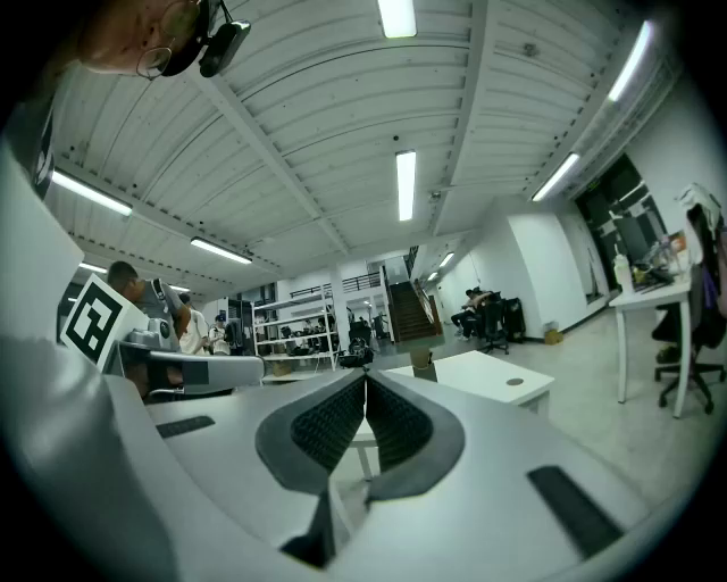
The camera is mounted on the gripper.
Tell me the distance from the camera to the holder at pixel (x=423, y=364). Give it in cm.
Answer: 64 cm
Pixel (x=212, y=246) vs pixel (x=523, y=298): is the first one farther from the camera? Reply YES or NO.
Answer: NO
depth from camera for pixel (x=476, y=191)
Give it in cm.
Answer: 253 cm
